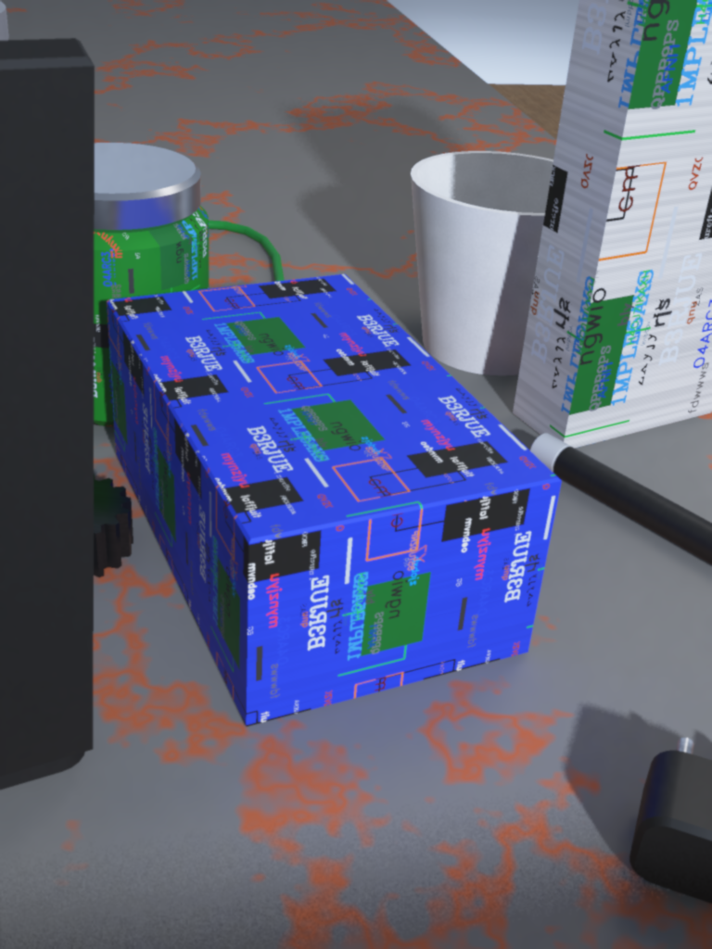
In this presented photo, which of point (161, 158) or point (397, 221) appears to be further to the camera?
point (397, 221)

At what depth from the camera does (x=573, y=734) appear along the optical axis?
326 mm

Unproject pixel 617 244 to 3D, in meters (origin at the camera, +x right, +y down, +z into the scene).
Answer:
(0.099, -0.087, 0.418)

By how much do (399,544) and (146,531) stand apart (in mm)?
126

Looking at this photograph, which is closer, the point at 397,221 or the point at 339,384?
the point at 339,384

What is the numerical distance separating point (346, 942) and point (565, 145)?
294 mm

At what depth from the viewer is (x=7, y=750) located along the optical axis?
0.28m

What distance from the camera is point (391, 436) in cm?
33.2

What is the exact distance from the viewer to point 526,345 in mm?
468

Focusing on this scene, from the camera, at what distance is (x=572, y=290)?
434 millimetres

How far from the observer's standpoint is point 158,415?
355 millimetres

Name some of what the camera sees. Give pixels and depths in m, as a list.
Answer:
- box [324,491]: 0.305 m

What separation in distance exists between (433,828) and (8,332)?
176 millimetres

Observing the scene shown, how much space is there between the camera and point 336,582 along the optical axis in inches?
11.96

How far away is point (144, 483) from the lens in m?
0.40

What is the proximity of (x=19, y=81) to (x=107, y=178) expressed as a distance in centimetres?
26.5

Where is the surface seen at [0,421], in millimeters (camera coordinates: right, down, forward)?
(-66, -10, 205)

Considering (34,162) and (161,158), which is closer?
(34,162)
